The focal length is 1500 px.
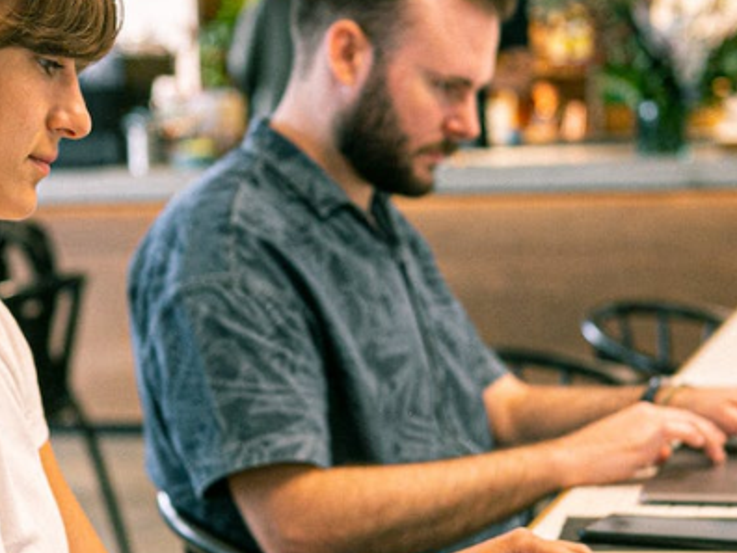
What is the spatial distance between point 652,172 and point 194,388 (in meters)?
3.13

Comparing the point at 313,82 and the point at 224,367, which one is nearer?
the point at 224,367

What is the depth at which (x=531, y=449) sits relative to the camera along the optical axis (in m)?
1.92

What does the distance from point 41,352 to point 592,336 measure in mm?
1441

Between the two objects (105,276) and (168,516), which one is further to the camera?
(105,276)

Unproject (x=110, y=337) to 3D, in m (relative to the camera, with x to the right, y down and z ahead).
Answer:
(-0.96, 0.23, 5.60)

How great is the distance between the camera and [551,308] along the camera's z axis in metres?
4.96

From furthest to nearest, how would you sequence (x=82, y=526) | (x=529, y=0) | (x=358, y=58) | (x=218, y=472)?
1. (x=529, y=0)
2. (x=358, y=58)
3. (x=218, y=472)
4. (x=82, y=526)

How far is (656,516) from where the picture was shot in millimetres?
1665

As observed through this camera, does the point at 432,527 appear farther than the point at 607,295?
No

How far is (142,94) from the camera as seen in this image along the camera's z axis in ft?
19.5

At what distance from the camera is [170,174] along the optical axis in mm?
5385

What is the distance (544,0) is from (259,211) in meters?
3.97

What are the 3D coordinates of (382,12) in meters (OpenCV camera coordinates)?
(0.02, -0.38, 2.13)

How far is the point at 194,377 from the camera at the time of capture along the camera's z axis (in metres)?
1.83

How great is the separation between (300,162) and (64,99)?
82 centimetres

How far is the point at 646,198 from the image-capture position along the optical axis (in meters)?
4.75

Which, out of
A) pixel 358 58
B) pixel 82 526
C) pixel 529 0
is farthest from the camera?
pixel 529 0

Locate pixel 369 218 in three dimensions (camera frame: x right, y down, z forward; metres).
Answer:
(0.00, -0.08, 2.13)

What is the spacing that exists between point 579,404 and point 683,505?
604 mm

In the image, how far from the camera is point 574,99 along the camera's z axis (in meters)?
8.10

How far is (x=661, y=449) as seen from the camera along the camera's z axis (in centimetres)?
190

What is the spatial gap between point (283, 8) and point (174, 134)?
91 cm
